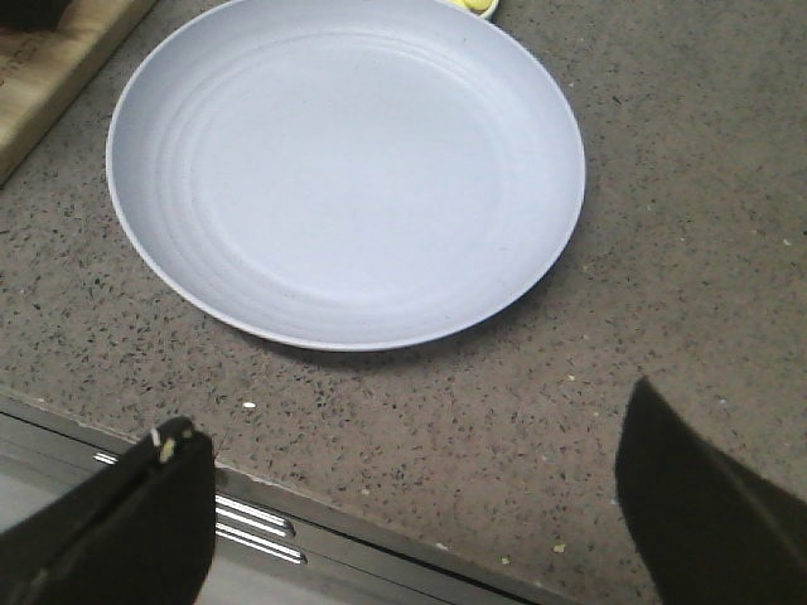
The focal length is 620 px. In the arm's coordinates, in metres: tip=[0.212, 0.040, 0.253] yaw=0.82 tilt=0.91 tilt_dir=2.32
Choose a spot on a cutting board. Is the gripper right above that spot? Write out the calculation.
Cutting board: pixel (46, 66)
Going straight down, the gripper lands at: (382, 568)
Gap right in the picture ≈ -0.180 m
Gap up in the picture ≈ 0.241 m
Picture right, in the arm's axes = (cos(yaw), sin(yaw)) = (cos(0.82), sin(0.82)) = (0.682, 0.731)
Picture up, in the arm's axes = (-sin(yaw), cos(yaw)) = (-0.731, 0.682)
Move = gap right × picture right + gap up × picture up = -0.180 × (0.682, 0.731) + 0.241 × (-0.731, 0.682) = (-0.299, 0.033) m
New position = tip + move = (0.212, 0.040) + (-0.299, 0.033) = (-0.087, 0.073) m
Distance to move = √((-0.299)² + 0.033²) = 0.301 m
Lined up (within 0.02 m)? 0.301 ≥ 0.02, so no
